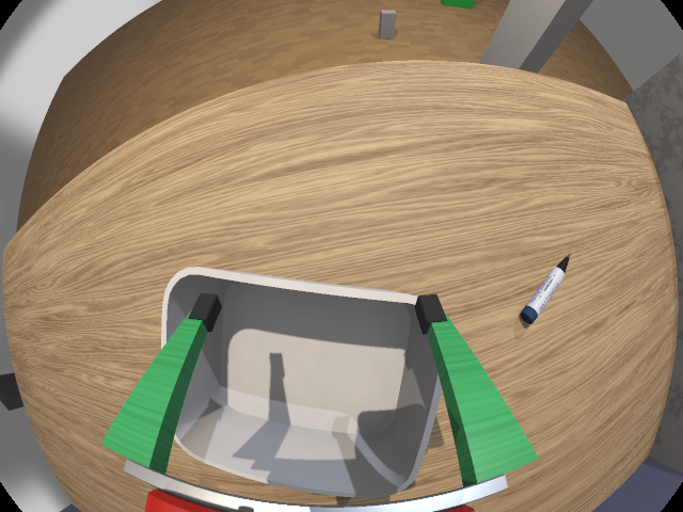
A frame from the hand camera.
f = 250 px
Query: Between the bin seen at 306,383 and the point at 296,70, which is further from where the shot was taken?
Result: The point at 296,70
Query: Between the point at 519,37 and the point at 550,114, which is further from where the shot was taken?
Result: The point at 519,37
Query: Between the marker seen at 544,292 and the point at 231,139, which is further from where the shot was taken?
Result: The point at 231,139
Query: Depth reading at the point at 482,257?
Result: Roughly 0.215 m
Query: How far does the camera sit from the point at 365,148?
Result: Roughly 0.231 m
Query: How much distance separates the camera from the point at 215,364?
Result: Roughly 0.201 m
